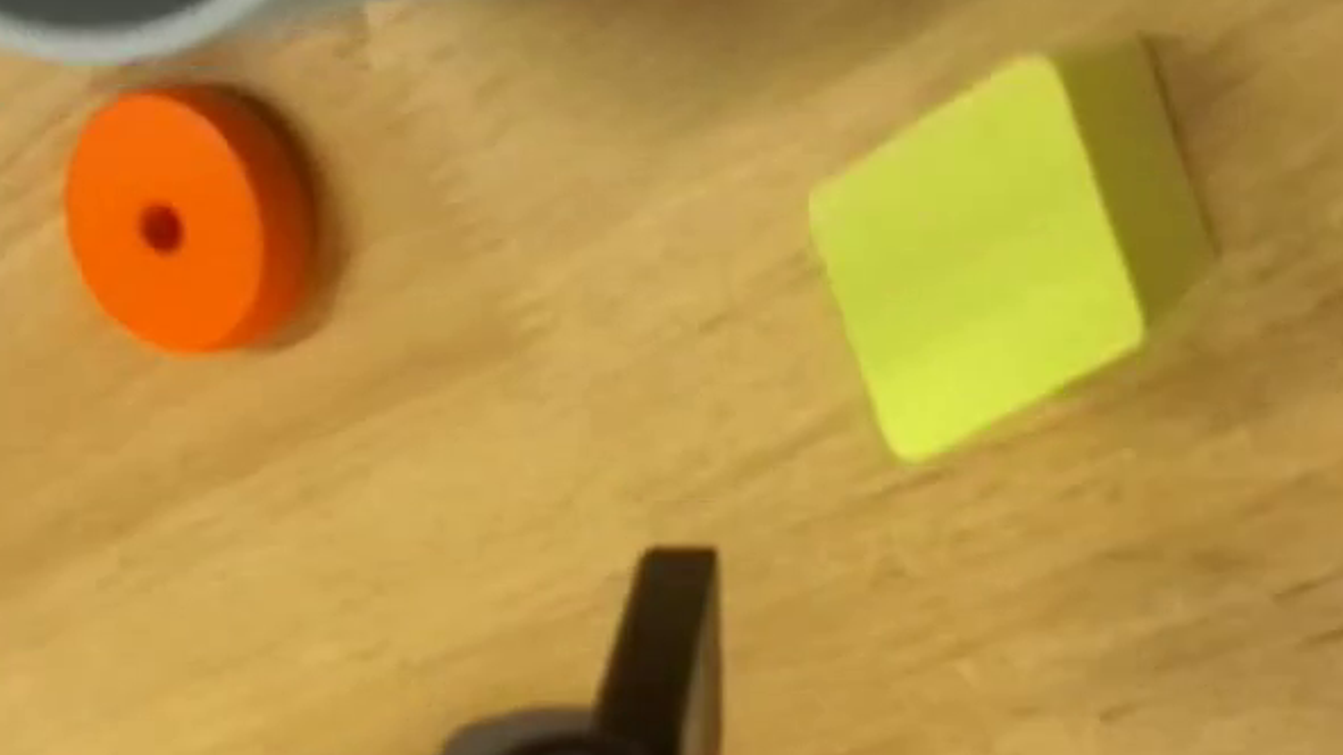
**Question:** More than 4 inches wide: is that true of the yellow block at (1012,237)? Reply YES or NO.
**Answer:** NO

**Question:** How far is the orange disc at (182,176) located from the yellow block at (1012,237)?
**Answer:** Approximately 4.9 inches

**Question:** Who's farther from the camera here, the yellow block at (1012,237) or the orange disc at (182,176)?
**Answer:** The orange disc

